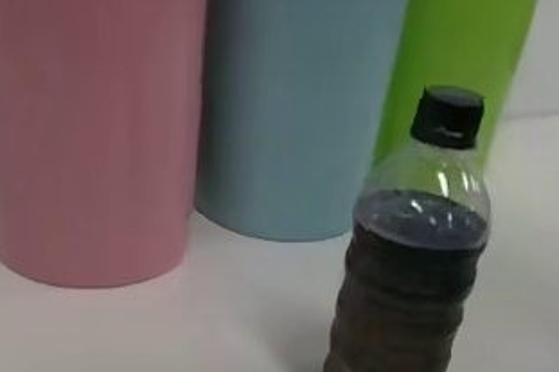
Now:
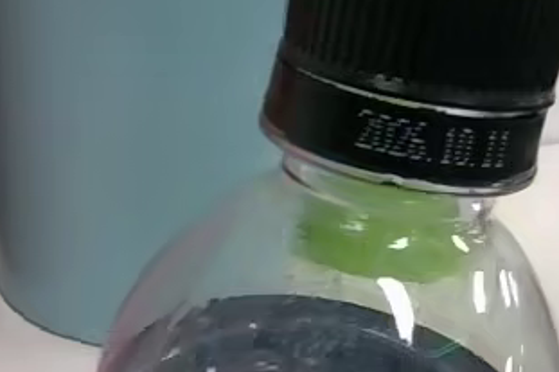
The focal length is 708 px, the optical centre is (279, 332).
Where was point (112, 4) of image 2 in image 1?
[289, 64]
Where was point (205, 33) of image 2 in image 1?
[333, 76]
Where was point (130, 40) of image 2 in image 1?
[297, 81]
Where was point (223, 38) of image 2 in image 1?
[342, 78]
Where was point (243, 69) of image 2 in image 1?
[350, 92]
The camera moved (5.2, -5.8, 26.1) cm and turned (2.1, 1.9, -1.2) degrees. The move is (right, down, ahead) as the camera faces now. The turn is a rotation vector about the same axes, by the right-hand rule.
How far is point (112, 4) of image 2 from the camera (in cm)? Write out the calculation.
Same point in image 1: (289, 64)
Lens distortion: small
Without the rotation = (289, 64) rotated by (-2.1, -1.9, 1.2) degrees = (271, 93)
Shift in x = 271 - 112 = 159 px
Pixels from centre = 271 - 279 = -8 px
Depth = (focal length * move right - pixels from centre * move ahead) / shift = (708 * 5.2 - (-8) * 26.1) / 159 = (3681.6 - (-208.8)) / 159 = 3890.4 / 159 = 24.5 cm
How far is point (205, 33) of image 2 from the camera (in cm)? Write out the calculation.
Same point in image 1: (333, 76)
Lens distortion: small
Without the rotation = (333, 76) rotated by (-2.1, -1.9, 1.2) degrees = (314, 106)
Shift in x = 314 - 205 = 109 px
Pixels from centre = 314 - 279 = 35 px
Depth = (focal length * move right - pixels from centre * move ahead) / shift = (708 * 5.2 - 35 * 26.1) / 109 = (3681.6 - 913.5) / 109 = 2768.1 / 109 = 25.4 cm
